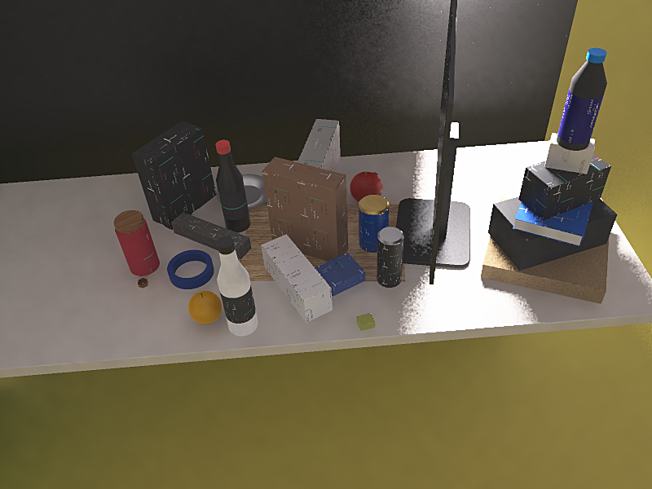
- Find which of the box near (x=569, y=157) and the monitor near (x=421, y=209) lies farther from the camera. Answer in JSON.
- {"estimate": "monitor"}
- In this picture, how far from the camera is pixel (x=615, y=312)? Report lengths in m. A rough figure will do. Answer in JSON.
- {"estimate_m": 1.2}
- What's the distance from my viewpoint to pixel (x=406, y=138)? Report lengths in m. A rough figure will do. Answer in JSON.
- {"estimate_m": 1.8}
- quick q: pixel (x=269, y=101) under 0.7m from the cam? Answer in JSON.
- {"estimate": false}
